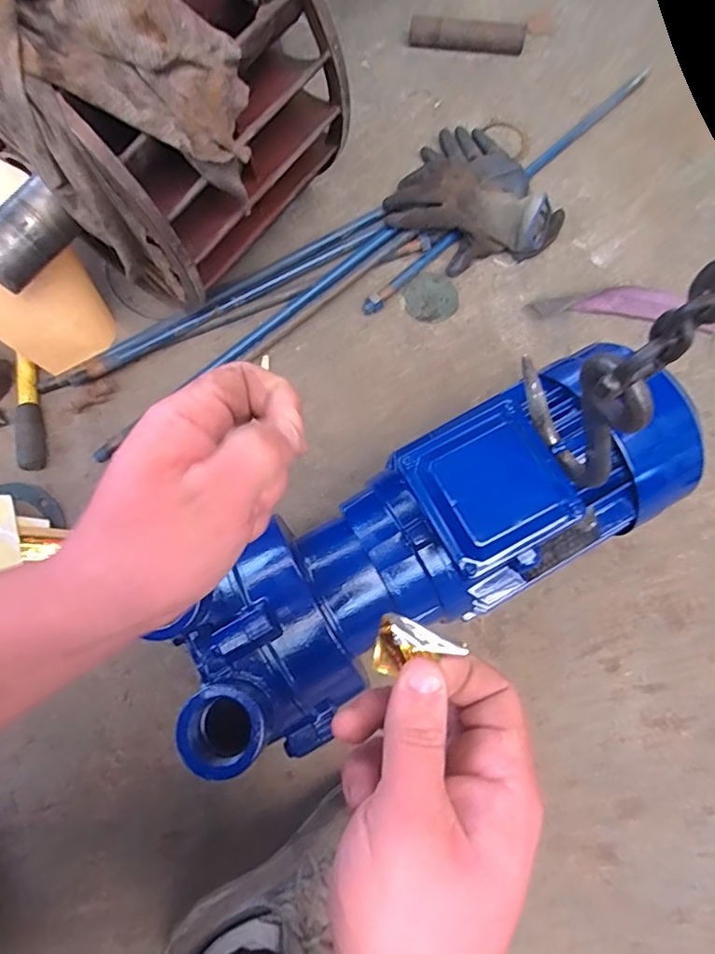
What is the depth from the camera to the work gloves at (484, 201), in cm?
73.0
